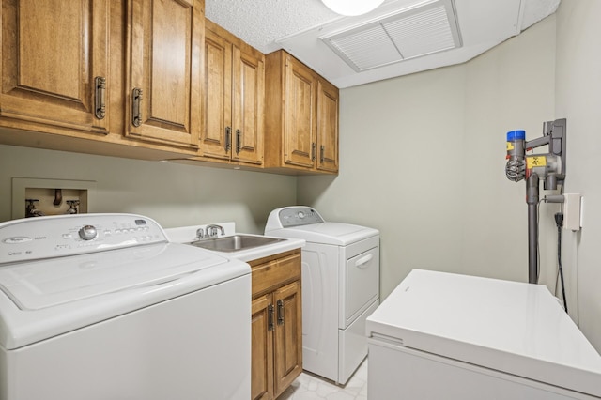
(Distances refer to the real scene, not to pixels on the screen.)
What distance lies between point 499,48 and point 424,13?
0.74 m

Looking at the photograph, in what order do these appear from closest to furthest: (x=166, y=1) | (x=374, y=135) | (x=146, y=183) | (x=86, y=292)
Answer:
(x=86, y=292)
(x=166, y=1)
(x=146, y=183)
(x=374, y=135)

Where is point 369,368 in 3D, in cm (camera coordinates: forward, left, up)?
(91, -22, -54)

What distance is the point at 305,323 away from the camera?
2094 millimetres

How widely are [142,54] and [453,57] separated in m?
2.05

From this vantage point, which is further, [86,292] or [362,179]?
[362,179]

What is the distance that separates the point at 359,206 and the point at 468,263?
0.98m

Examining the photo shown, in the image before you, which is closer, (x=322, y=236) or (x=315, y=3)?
(x=315, y=3)

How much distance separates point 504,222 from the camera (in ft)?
6.43

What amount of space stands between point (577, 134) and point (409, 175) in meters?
1.32

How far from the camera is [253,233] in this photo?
2500mm

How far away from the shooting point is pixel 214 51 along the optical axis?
67.0 inches

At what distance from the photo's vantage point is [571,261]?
1.21 m

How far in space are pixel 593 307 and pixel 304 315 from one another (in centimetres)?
156

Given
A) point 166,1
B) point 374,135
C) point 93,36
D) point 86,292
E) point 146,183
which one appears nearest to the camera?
point 86,292

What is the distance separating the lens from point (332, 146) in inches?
106

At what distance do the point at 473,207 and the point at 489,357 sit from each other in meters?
1.66

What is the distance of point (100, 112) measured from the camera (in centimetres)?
109

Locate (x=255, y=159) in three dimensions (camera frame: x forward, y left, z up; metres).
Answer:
(2.01, 0.31, 0.29)

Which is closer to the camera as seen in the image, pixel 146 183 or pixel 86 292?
pixel 86 292

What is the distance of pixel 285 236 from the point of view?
7.16ft

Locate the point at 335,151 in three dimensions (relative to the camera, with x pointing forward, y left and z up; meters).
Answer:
(2.74, -0.34, 0.46)

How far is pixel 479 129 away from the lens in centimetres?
210
